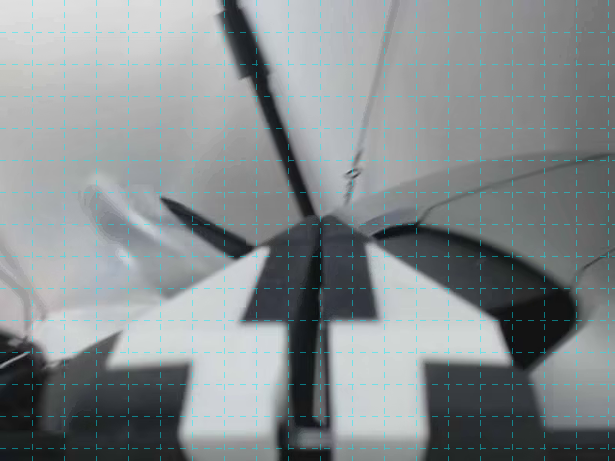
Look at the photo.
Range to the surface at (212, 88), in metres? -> 0.739 metres
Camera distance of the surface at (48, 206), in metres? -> 0.810 metres
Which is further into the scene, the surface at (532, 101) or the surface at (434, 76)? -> The surface at (434, 76)
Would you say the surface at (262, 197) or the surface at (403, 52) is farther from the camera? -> The surface at (262, 197)
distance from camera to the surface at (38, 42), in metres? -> 0.700 metres
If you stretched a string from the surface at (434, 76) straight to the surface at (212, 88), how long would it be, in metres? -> 0.343 metres
